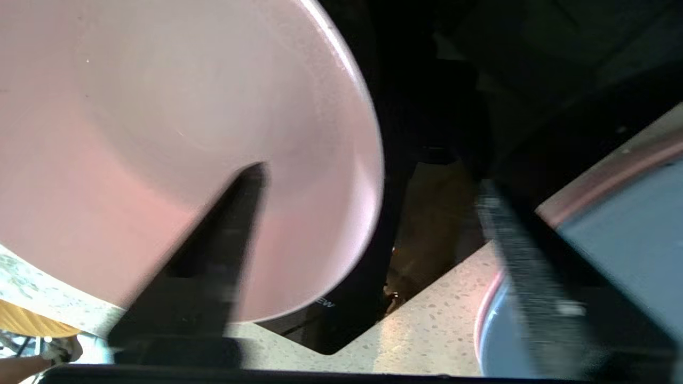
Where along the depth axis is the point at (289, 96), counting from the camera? 5.0 inches
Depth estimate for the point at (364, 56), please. 4.6 inches
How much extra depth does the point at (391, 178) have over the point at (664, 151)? 1.5 inches
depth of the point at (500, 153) 5.0 inches
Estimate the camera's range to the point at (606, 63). 4.2 inches
